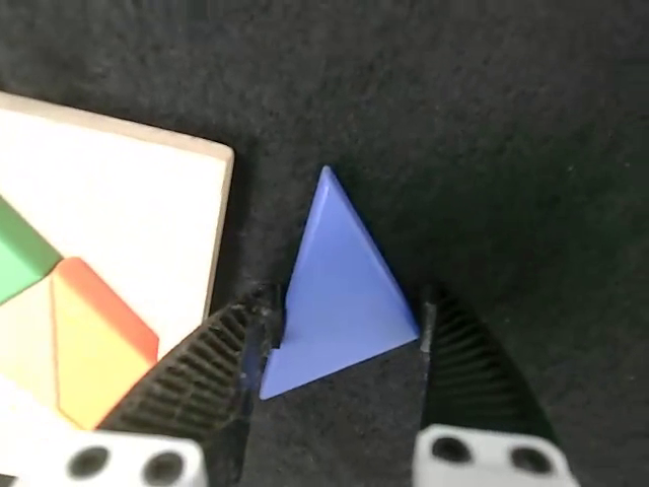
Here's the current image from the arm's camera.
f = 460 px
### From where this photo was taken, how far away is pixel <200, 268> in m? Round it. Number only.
0.10

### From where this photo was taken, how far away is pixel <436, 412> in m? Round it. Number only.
0.09

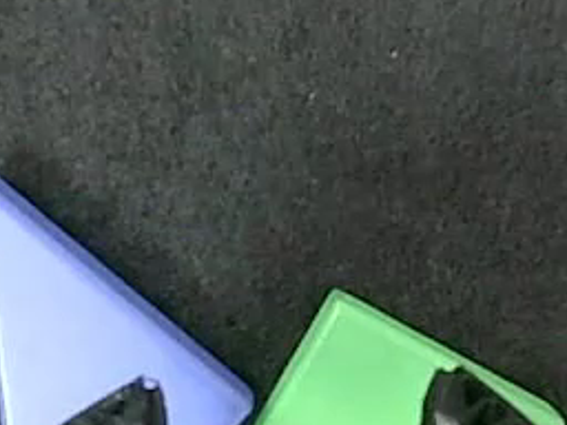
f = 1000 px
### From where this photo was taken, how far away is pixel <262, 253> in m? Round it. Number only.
0.14

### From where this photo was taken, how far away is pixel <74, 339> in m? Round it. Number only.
0.13

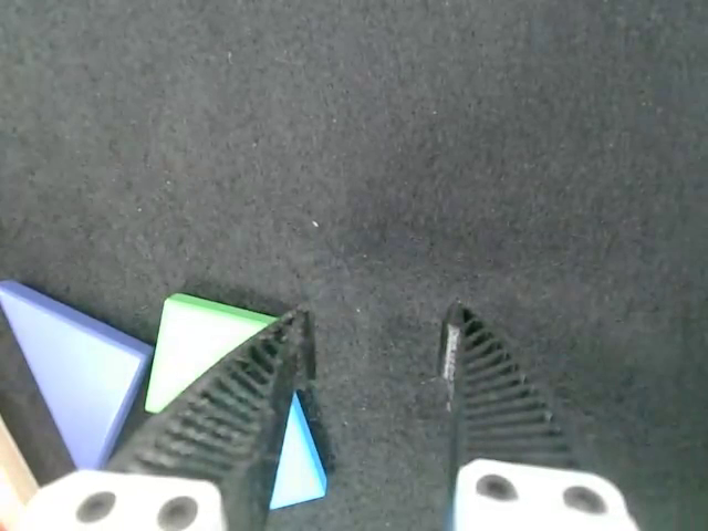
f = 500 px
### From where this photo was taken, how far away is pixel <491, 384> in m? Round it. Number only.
0.10

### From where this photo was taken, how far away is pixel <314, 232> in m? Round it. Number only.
0.14

